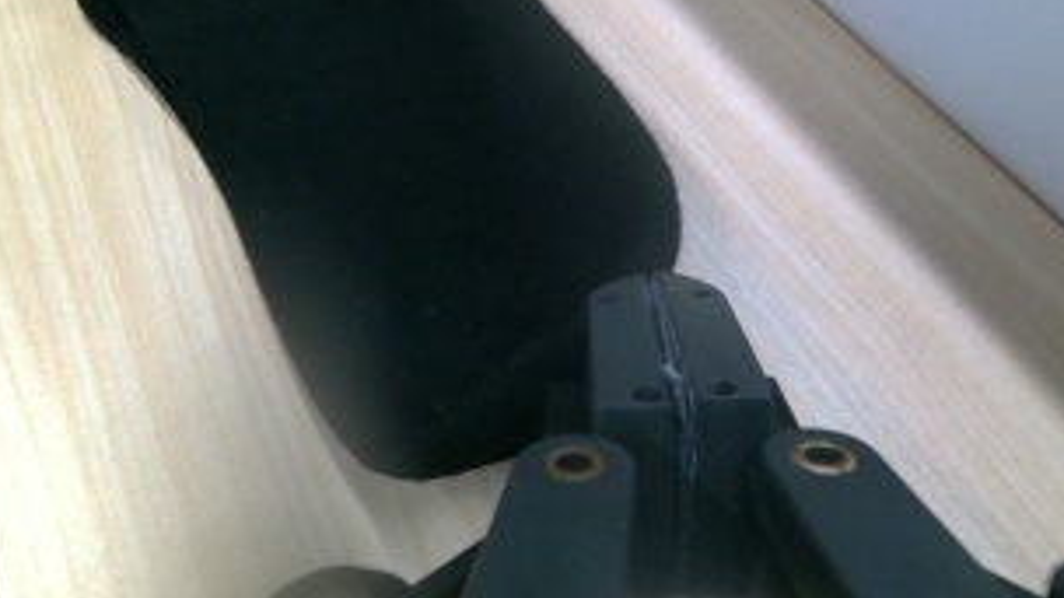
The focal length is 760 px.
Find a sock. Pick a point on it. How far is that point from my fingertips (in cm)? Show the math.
Where the fingertips would meet: pixel (643, 337), depth ≈ 11.2 cm
Sock: pixel (432, 155), depth ≈ 16.6 cm
Ahead = object depth − fingertip depth = 16.6 − 11.2 = 5.4 cm
Right of the fingertips ≈ -4.2 cm
Down from the fingertips ≈ -3.6 cm
Total distance = √(ahead² + right² + down²) = √(5.4² + (-4.2)² + (-3.6)²) = 7.7 cm
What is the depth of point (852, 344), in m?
0.145
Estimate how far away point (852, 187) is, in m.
0.160
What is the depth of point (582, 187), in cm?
16.1
